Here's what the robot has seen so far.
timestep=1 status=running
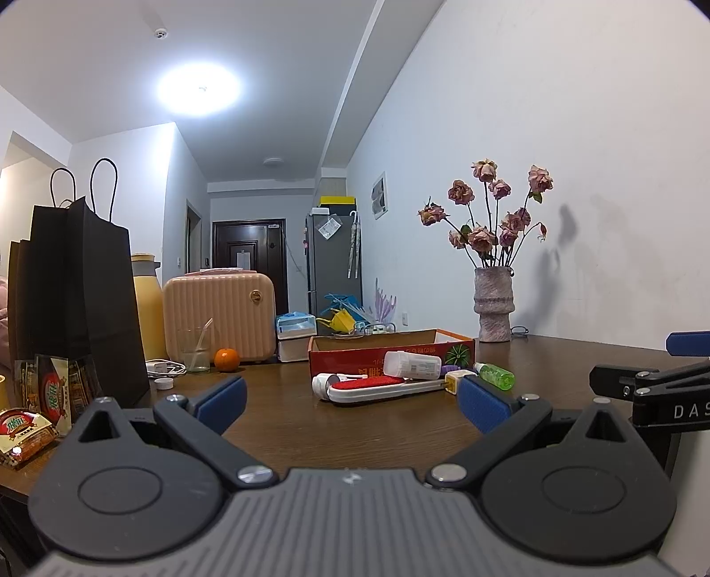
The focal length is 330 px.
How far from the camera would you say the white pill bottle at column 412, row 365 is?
0.53 m
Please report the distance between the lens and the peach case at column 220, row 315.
0.80 m
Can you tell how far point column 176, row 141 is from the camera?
2.85 m
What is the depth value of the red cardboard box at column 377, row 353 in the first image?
0.61 m
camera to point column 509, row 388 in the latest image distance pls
0.50 m
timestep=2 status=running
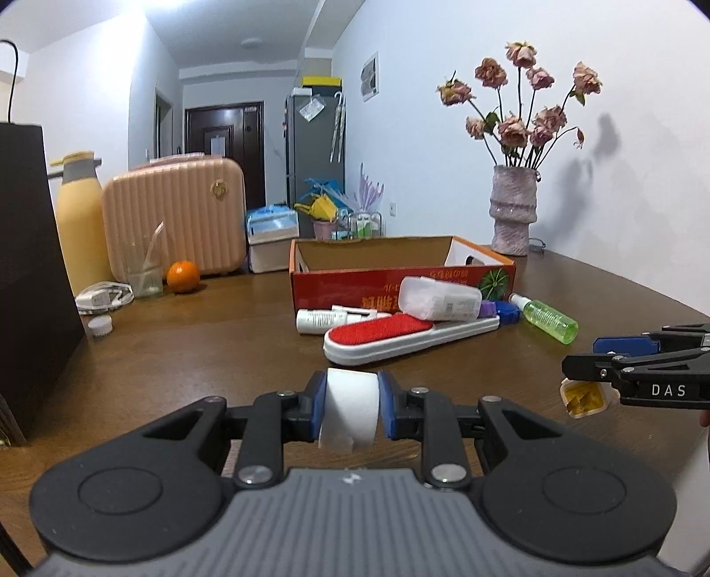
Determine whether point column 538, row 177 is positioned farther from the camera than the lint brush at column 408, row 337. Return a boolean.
true
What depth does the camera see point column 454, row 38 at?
1.14 m
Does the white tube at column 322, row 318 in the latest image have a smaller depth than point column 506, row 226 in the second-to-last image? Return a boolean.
true
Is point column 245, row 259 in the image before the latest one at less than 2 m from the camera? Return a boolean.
false
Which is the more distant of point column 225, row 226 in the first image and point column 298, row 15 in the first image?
point column 225, row 226 in the first image
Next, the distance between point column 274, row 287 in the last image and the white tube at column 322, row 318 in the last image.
0.22 m
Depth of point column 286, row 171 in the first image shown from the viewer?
4.48 m
